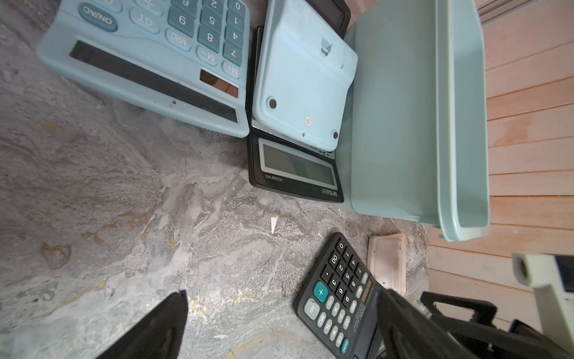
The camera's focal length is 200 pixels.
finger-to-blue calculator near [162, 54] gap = 165 mm
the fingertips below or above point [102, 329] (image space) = above
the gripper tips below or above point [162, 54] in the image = below
